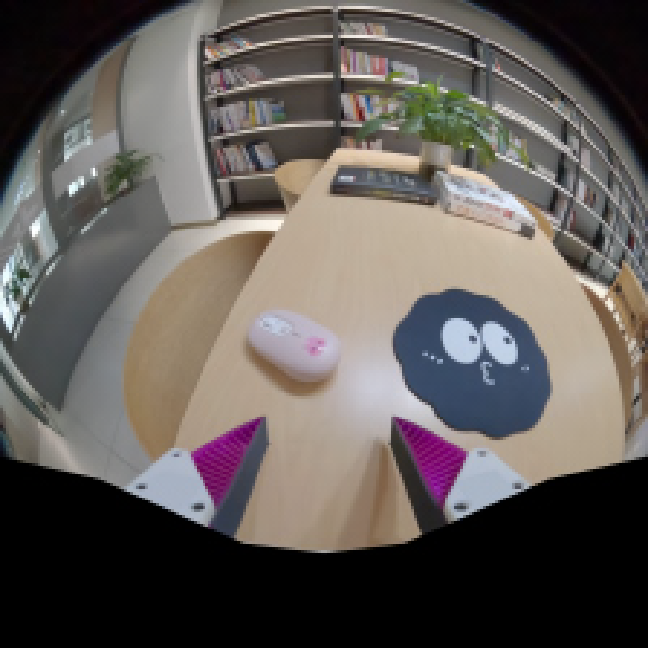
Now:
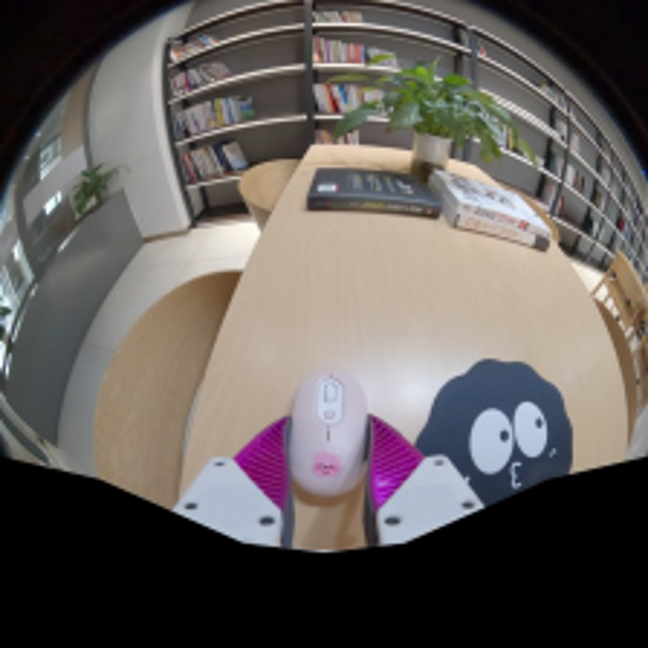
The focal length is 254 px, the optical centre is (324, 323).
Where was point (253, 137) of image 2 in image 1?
[283, 139]
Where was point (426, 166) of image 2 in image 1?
[431, 168]
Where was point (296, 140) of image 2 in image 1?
[323, 144]
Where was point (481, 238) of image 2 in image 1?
[469, 222]
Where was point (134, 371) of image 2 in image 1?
[179, 296]
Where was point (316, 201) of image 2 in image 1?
[337, 187]
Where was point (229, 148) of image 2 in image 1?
[261, 148]
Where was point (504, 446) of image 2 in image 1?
[473, 347]
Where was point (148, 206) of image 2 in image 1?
[179, 195]
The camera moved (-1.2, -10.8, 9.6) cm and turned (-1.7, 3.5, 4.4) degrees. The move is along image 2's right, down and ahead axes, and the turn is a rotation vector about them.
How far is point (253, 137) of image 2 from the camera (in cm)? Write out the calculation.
In image 1: (283, 139)
Lens distortion: too large to triangulate
Depth by eye ≈ 157.5 cm
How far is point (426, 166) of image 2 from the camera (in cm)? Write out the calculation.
In image 1: (431, 168)
Lens distortion: too large to triangulate
Depth by eye ≈ 51.8 cm
